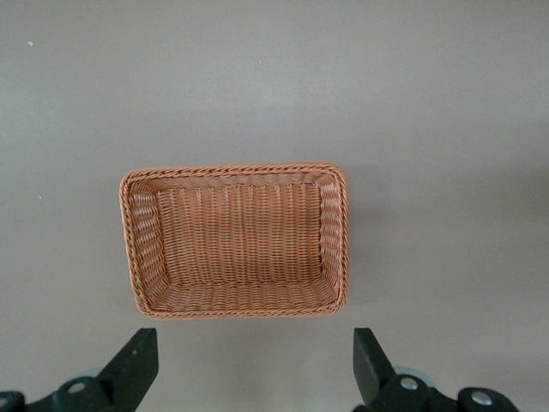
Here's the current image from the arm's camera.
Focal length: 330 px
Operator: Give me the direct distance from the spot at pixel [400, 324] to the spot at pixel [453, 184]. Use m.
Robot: about 0.262 meters
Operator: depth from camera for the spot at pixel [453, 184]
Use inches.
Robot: about 21.4 inches
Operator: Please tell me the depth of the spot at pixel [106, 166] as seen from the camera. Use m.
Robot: about 0.545 meters
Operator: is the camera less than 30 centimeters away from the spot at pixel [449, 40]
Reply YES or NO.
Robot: NO
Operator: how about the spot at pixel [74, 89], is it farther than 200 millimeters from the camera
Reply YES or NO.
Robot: YES
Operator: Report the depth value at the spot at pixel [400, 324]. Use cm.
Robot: about 59.2 centimeters
